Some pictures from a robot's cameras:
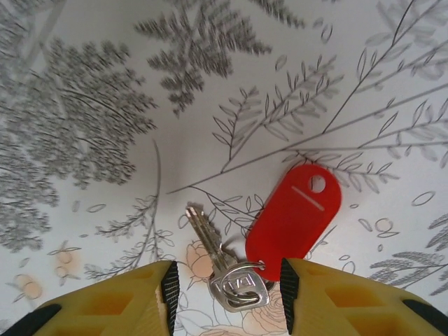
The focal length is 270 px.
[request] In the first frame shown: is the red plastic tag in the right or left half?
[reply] Right.
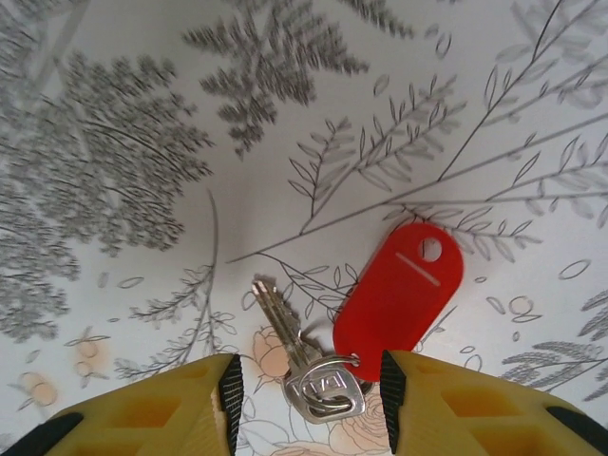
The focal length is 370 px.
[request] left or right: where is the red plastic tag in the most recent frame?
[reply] Right.
